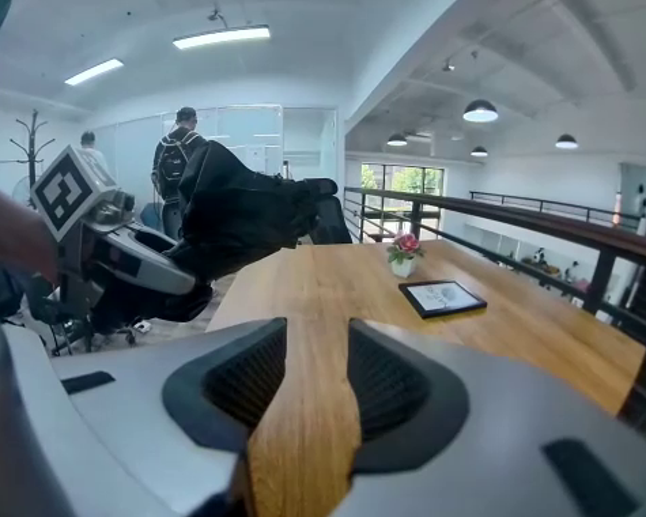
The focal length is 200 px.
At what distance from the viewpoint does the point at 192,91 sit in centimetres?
237.9

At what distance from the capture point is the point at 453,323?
445 millimetres

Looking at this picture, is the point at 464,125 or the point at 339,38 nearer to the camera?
the point at 339,38

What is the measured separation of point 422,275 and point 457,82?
16.703ft

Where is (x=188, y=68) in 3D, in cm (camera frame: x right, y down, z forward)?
(-234.9, -315.6, 217.1)

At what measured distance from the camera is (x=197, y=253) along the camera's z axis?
18.9 centimetres

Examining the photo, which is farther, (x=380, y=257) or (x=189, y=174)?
(x=380, y=257)

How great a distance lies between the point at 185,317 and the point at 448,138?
23.143ft

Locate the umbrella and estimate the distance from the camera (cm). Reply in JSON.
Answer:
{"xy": [245, 211], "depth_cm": 18.9}

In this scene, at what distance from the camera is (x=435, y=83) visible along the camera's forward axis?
309.8 centimetres

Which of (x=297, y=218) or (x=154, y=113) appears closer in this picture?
(x=297, y=218)

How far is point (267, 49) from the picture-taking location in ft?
7.338

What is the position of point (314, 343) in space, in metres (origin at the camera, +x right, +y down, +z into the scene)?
(-0.016, 0.172, 0.409)

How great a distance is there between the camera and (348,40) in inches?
86.05

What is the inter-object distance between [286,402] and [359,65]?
11.464ft

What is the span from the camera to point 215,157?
184mm

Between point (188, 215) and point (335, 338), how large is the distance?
1.182 ft

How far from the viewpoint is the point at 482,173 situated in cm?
567.4
